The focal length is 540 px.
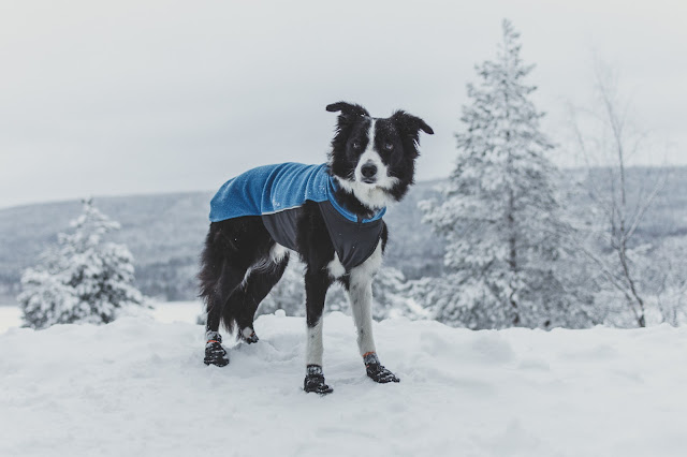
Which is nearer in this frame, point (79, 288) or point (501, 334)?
point (501, 334)

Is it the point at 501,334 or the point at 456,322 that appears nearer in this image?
the point at 501,334

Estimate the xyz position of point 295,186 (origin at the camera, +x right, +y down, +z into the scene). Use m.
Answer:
(-0.43, -0.38, 4.83)

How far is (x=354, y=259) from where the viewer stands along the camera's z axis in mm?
4531

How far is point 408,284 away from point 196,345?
44.0 ft

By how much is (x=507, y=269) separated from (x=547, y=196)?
2745 millimetres

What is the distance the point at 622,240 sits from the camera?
572 inches

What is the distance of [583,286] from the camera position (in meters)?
16.6

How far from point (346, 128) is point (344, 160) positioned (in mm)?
351

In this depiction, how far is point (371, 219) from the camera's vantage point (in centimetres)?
448

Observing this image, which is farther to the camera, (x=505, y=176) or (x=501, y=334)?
(x=505, y=176)

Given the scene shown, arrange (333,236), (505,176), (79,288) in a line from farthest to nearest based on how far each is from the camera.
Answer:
(79,288) → (505,176) → (333,236)

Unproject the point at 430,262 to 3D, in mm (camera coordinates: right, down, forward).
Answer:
(4163, 1609, 25562)

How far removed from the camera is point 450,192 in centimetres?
1769

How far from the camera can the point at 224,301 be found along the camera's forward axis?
17.6 feet

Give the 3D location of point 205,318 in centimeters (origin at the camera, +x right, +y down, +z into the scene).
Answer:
(-139, 90, 540)

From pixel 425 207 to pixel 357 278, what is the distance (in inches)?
527

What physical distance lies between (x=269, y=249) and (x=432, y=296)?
1248cm

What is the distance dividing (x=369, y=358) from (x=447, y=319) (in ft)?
41.8

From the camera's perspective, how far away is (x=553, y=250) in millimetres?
16531

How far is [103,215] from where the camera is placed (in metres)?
21.3

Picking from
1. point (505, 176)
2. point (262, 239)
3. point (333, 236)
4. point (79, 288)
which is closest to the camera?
point (333, 236)

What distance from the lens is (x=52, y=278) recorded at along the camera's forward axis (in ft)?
62.6
